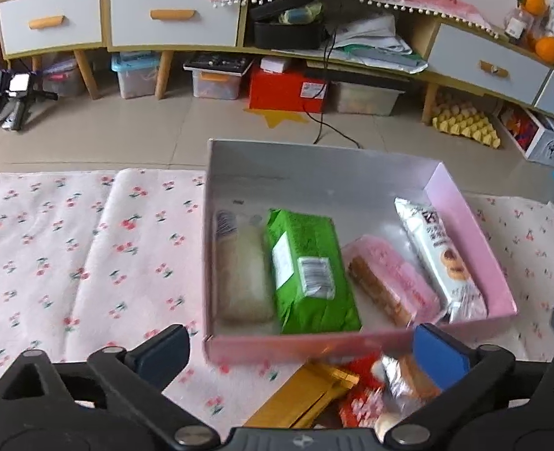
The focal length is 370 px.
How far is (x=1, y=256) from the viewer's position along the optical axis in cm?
26.9

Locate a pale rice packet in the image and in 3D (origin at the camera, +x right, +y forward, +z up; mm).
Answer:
(240,272), at (-27, 271, -35)

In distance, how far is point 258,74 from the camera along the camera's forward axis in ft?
3.262

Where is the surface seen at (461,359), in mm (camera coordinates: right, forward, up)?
(54, 93, -39)

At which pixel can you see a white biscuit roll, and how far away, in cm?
(440, 250), 30.8 cm

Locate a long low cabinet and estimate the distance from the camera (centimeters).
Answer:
(176,15), 83.2 centimeters

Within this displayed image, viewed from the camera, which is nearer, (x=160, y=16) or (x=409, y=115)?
(x=160, y=16)

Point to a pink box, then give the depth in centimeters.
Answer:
(354,344), 23.0 centimeters

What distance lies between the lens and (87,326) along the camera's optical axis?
245mm

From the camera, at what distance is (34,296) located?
0.252m

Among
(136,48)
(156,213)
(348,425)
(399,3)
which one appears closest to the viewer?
(348,425)

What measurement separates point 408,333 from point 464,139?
1.158 metres

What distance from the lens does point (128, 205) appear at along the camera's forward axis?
327 millimetres

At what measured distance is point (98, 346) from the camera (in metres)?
0.236

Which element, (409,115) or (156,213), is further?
(409,115)

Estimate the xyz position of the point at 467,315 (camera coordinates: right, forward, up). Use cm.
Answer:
(16.1, 27.4, -7.6)

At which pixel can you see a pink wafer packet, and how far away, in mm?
[391, 279], 276 mm

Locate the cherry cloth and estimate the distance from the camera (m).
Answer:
[58,252], 0.283 m

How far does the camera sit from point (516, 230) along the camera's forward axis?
0.389m

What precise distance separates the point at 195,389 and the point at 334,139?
90.0 centimetres

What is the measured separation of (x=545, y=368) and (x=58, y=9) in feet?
3.874

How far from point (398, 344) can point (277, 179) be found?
0.203 metres

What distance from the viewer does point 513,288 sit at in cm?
32.7
